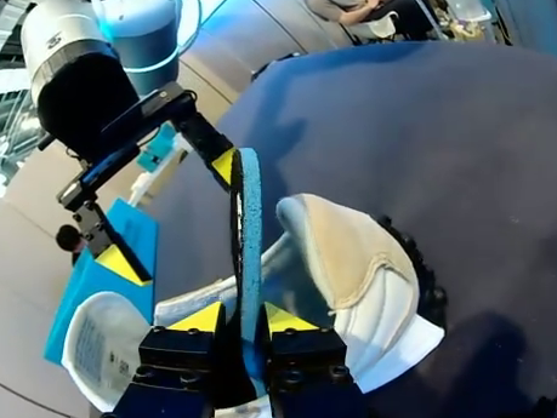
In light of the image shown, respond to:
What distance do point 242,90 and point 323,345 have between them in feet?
7.47

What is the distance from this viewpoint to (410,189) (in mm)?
204

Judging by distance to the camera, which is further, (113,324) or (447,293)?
(447,293)

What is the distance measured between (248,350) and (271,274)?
0.05 meters

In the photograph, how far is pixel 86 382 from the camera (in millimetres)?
66

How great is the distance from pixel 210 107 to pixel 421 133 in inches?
86.46

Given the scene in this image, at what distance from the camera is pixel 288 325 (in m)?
0.09

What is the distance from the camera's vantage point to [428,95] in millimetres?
241

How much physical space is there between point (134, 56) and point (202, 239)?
0.31 meters

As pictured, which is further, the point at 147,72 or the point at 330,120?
the point at 330,120

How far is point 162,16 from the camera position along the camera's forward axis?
22.3 cm

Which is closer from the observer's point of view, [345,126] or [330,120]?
[345,126]

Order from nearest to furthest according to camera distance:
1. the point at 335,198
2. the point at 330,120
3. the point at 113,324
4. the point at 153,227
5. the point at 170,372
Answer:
1. the point at 170,372
2. the point at 113,324
3. the point at 335,198
4. the point at 330,120
5. the point at 153,227

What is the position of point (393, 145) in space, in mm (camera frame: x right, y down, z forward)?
(122, -64, 244)

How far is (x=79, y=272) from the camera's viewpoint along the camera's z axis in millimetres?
599

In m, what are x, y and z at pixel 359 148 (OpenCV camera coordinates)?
(0.095, -0.069, 0.280)

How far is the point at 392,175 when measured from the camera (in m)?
0.23

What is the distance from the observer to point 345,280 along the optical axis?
8.8 centimetres

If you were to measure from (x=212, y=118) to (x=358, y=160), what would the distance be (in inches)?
85.11

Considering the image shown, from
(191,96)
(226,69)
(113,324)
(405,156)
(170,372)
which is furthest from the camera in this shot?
(226,69)

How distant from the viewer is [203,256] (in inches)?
14.99

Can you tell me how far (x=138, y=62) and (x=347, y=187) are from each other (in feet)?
0.99

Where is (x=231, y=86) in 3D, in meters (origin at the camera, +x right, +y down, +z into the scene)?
(-0.384, -1.061, 2.013)
